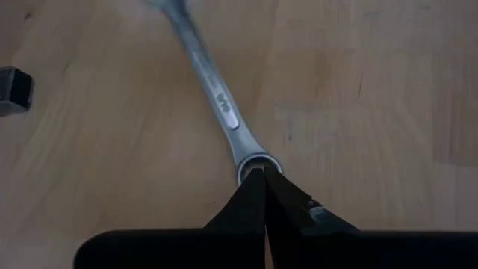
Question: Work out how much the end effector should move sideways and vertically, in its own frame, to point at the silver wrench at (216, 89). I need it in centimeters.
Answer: left: 2.4 centimeters and up: 3.4 centimeters

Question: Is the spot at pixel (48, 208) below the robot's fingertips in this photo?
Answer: yes

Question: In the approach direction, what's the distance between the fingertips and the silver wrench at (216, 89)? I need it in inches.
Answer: about 1.6 inches

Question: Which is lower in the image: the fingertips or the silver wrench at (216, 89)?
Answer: the fingertips

